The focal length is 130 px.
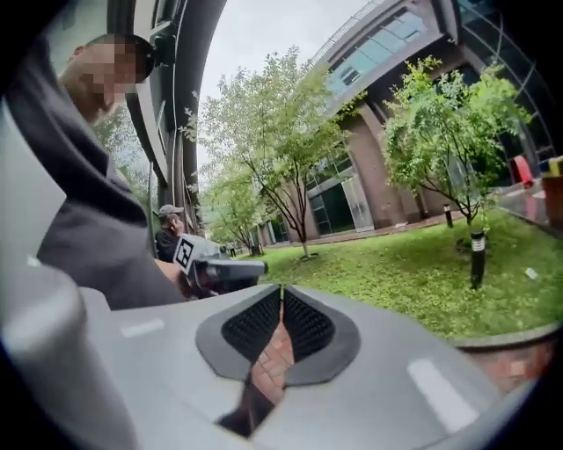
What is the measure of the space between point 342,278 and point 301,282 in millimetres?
812

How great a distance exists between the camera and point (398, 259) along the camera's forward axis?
1828mm

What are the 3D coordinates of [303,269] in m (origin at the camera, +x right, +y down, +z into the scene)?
(0.539, 1.194, 3.184)

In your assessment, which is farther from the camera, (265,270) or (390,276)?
(390,276)

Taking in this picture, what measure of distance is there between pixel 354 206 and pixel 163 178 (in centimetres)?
689.7

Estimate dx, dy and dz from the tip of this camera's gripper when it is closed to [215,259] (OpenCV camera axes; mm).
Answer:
(-121, 20, 126)

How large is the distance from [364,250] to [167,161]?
16.640 feet

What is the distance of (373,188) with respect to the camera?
4914 mm

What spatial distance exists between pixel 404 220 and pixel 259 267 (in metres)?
6.028

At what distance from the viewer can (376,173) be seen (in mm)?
4669

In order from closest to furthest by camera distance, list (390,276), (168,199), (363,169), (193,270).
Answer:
1. (193,270)
2. (390,276)
3. (168,199)
4. (363,169)

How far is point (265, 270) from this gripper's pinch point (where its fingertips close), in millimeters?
115

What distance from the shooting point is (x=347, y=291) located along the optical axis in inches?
64.27

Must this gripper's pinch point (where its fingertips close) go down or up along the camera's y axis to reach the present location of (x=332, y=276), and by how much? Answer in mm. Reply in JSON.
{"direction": "down", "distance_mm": 968}

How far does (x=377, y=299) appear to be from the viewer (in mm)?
1204

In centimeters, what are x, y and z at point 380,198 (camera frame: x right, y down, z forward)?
(405.8, -97.2, 472.9)

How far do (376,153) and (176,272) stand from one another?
6.529 meters

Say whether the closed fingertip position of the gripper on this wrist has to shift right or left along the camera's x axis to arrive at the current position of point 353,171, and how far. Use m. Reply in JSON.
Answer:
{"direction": "right", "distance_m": 3.302}

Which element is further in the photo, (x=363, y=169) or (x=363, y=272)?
(x=363, y=169)

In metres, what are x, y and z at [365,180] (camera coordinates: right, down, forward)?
(3.646, -1.802, 5.139)

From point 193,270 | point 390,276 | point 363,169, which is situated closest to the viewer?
point 193,270

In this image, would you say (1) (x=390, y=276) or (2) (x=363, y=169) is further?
(2) (x=363, y=169)

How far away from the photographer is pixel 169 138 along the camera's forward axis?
2289mm

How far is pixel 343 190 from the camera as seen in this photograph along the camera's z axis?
619.5cm

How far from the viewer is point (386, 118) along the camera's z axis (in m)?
3.604

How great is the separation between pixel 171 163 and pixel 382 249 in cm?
514.1

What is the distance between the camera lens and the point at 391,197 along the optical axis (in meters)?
4.310
